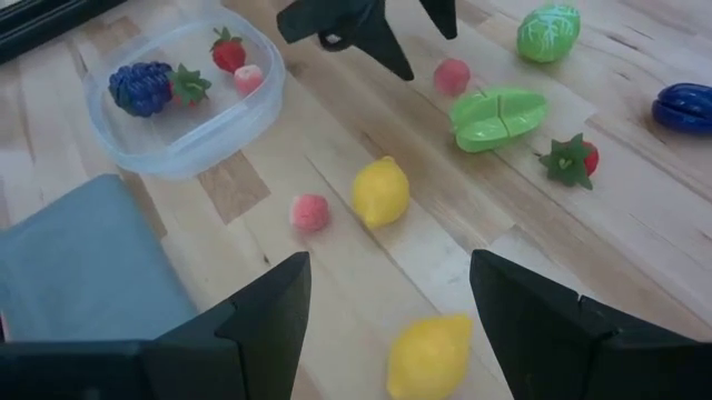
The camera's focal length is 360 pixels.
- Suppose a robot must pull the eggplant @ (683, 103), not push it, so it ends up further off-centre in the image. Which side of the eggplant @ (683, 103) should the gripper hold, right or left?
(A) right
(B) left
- A
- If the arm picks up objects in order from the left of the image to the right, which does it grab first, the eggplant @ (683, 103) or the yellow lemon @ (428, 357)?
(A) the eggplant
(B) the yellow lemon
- B
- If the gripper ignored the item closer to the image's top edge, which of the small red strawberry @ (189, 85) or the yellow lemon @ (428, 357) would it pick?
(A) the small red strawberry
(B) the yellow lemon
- B
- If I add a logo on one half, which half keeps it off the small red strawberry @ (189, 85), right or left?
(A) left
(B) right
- B
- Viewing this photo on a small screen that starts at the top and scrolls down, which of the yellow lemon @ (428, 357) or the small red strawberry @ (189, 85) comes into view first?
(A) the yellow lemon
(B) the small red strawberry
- B
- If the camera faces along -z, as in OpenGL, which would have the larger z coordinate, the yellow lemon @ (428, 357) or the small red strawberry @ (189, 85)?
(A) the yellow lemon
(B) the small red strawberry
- A
